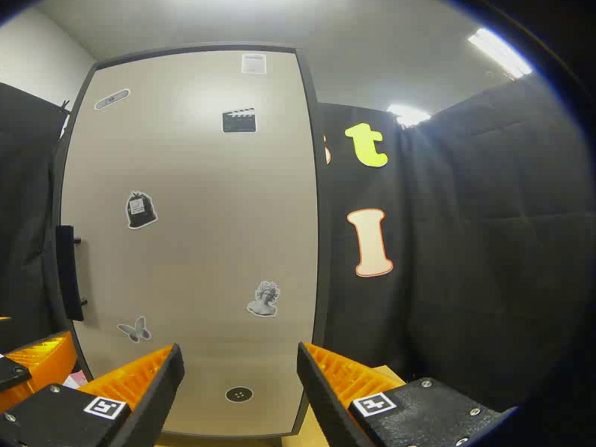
### What is the depth value of the spot at (140, 181)? Tell me briefly.
255 millimetres from the camera.

### What is the depth value of the handle at (70, 272)? Tell me briefly.
194 millimetres from the camera.

### What is the depth value of the spot at (59, 171)? Tell me briefly.
220 millimetres from the camera.

### What is the depth value of the spot at (35, 188)? Tell me briefly.
564 millimetres from the camera.

### What is the depth value of the spot at (63, 294)? Tell me briefly.
186 millimetres from the camera.

### What is the depth value of the spot at (361, 179)? Tell me briefly.
1201 millimetres from the camera.

### How far away does the spot at (133, 121) sit from the point where this was shot? Answer in a sentence.
I'd say 253 millimetres.

### What is the distance between the camera and the spot at (367, 399)? Answer in a sentence.
The camera is 70 millimetres from the spot at (367, 399).

